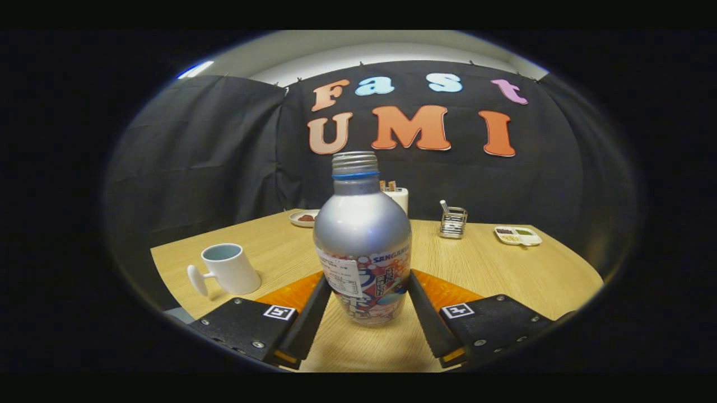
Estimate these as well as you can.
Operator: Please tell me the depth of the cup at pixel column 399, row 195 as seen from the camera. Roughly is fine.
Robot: 54 centimeters.
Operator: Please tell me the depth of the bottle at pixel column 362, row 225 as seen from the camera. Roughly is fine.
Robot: 10 centimeters.
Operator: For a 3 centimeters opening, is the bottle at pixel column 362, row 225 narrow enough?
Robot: Nope.
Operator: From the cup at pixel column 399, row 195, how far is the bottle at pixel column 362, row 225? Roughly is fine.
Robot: 45 centimeters.
